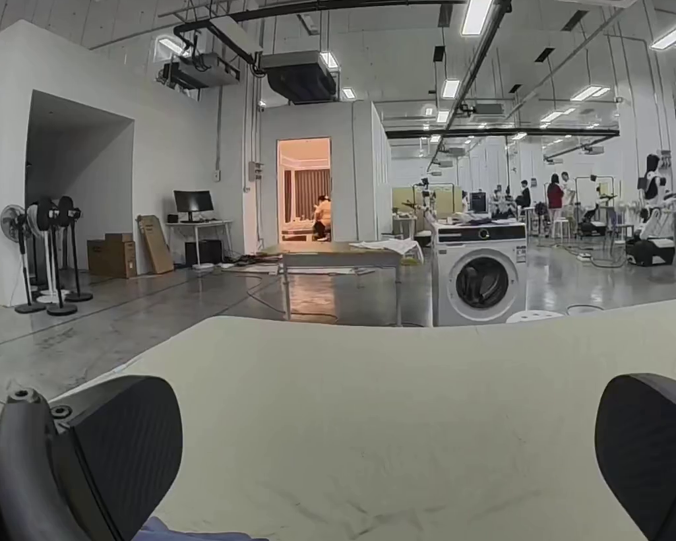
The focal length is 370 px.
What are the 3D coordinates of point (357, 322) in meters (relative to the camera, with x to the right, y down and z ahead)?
(0.174, 0.478, 3.434)

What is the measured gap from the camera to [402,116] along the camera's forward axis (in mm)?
8787

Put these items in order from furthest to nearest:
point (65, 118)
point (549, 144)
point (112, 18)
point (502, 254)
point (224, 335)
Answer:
1. point (549, 144)
2. point (112, 18)
3. point (65, 118)
4. point (502, 254)
5. point (224, 335)

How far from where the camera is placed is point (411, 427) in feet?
2.265

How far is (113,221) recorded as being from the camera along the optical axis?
5.182 metres

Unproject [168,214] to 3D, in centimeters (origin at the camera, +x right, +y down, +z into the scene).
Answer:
(-288.4, -84.1, 592.1)

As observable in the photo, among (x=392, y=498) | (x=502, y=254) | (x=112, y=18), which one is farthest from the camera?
(x=112, y=18)

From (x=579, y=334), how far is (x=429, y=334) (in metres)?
0.489

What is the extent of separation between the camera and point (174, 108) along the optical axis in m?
5.765

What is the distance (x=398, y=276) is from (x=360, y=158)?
16.863ft

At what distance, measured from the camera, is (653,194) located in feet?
12.425

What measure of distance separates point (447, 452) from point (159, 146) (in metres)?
6.288

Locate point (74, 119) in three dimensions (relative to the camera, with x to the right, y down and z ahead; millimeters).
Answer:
(-4090, -1999, 4480)

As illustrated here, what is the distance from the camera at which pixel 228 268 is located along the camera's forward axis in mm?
6160

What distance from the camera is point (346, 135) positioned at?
7.094m

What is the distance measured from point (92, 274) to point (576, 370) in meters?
6.219

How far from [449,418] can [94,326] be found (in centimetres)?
329.4

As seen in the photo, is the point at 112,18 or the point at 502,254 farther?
the point at 112,18

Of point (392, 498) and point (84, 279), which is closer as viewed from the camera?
point (392, 498)

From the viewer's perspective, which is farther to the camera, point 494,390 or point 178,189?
point 178,189

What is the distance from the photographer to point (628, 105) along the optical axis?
539.1 cm

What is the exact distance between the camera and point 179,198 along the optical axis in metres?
5.794

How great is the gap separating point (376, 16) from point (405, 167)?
3599 millimetres
